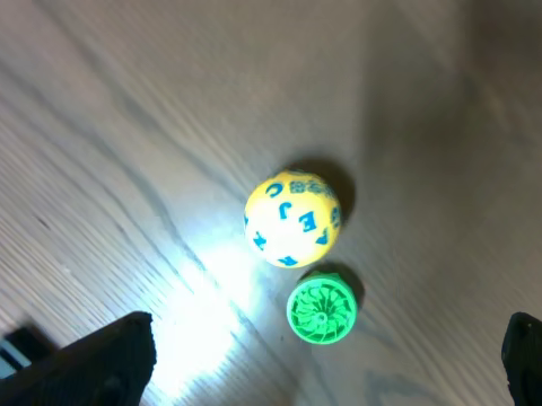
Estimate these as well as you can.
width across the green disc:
52mm.
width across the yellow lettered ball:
62mm.
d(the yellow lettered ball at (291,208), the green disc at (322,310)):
89mm.
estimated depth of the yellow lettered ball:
227mm.
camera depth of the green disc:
269mm.
